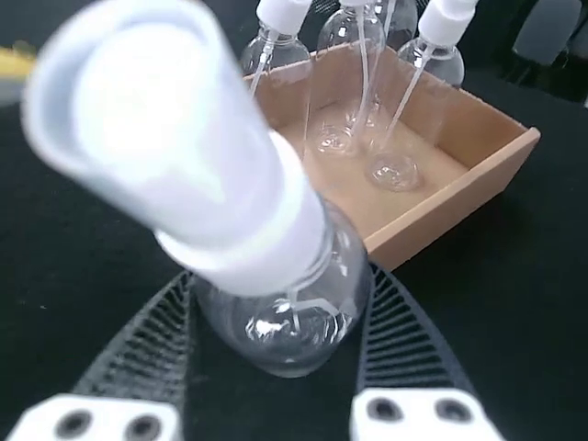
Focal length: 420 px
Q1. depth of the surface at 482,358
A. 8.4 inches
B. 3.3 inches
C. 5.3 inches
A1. A. 8.4 inches

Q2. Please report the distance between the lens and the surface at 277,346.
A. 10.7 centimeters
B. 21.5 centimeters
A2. A. 10.7 centimeters

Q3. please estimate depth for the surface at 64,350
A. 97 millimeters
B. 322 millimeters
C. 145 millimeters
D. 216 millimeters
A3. D. 216 millimeters

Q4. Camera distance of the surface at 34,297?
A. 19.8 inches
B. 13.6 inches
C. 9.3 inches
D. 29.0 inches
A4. C. 9.3 inches

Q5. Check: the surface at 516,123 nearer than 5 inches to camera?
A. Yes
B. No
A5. B. No

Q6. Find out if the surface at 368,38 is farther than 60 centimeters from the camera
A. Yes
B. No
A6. B. No

